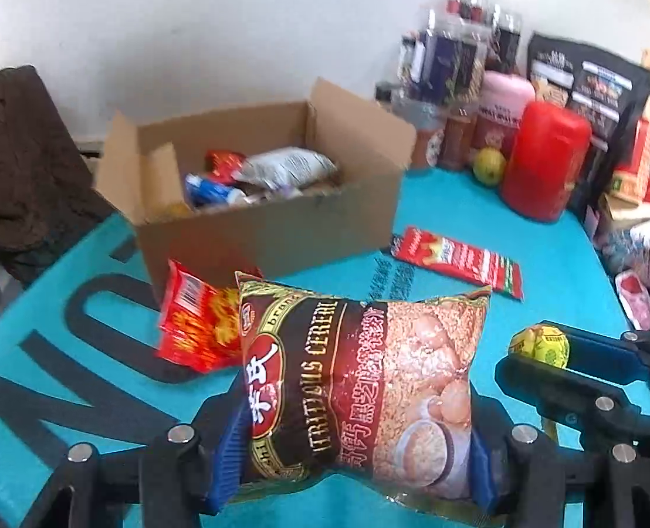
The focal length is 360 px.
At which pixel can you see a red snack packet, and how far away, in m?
(195, 321), 0.233 m

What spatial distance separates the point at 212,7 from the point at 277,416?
0.764 metres

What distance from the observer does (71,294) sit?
27.9 centimetres

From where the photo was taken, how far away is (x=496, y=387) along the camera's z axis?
24.0cm

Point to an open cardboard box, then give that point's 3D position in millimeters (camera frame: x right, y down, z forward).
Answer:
(268,230), at (-43, -25, 273)

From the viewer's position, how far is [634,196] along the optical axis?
339 millimetres

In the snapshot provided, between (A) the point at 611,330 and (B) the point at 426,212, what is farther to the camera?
(B) the point at 426,212

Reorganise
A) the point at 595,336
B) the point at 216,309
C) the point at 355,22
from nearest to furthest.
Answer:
the point at 595,336, the point at 216,309, the point at 355,22

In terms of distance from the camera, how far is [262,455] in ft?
0.268

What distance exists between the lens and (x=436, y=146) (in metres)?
0.466

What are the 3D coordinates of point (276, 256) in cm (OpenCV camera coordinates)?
(-4.1, -0.7, 29.6)

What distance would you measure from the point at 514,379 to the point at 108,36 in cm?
99.1

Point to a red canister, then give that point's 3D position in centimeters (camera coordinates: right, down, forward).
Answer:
(544, 160), at (27.2, -13.1, 37.6)

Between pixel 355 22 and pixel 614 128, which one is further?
pixel 355 22

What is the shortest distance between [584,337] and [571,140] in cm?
34.7

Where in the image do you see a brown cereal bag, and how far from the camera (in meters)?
(362, 383), 0.081 meters

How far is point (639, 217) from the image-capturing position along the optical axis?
0.336 m

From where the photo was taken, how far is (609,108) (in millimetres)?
342

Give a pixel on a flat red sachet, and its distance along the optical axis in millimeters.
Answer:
(459, 263), 337 millimeters

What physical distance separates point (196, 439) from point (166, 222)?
0.189 m

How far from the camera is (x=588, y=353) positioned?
4.60 inches

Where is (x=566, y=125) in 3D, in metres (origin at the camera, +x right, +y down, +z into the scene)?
(0.288, -0.171, 0.340)
